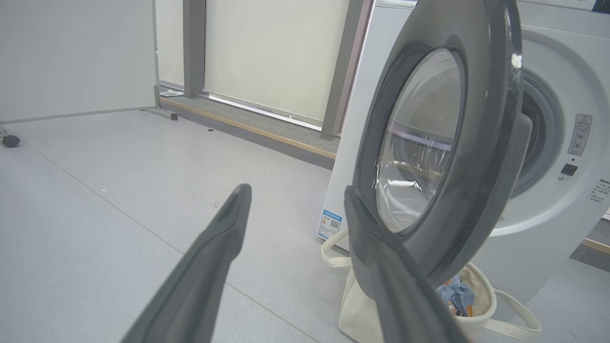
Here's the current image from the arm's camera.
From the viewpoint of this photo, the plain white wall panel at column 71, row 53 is 113.6 cm away.
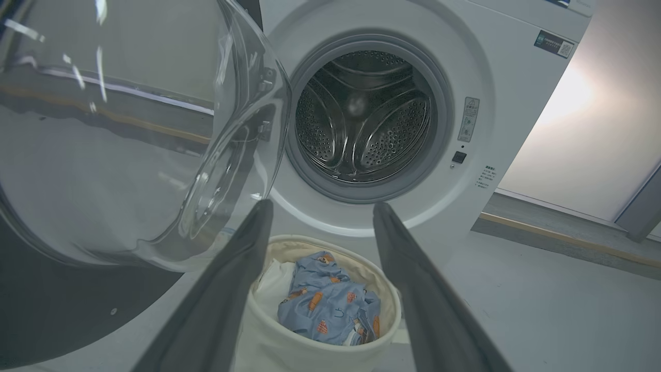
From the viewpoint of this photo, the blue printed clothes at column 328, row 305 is 43.7 cm away.
